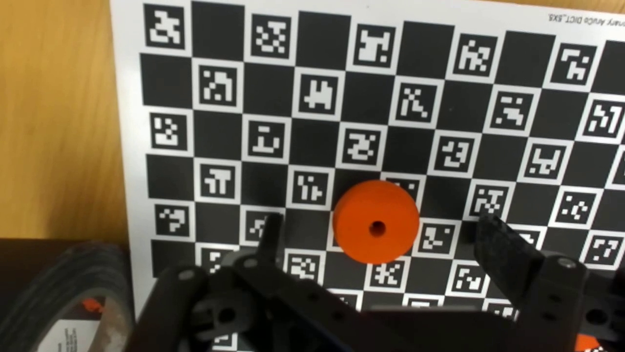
Give the 3D distance separating the orange disc at pixel (376, 210) and the checkered board at pixel (266, 142). (in inches) A rough figure will do. Answer in JSON.
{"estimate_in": 2}

Which one's further back, the spot at pixel (394, 291) or the orange disc at pixel (376, 210)? Answer in JSON.
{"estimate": "spot at pixel (394, 291)"}

How far from the camera would you say the checkered board at pixel (266, 142) is in inches? A rough figure will do. Answer in JSON.
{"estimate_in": 6}

What depth does the camera see the spot at pixel (46, 287) at in inches? A rough figure will do. Answer in JSON.
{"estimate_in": 4}

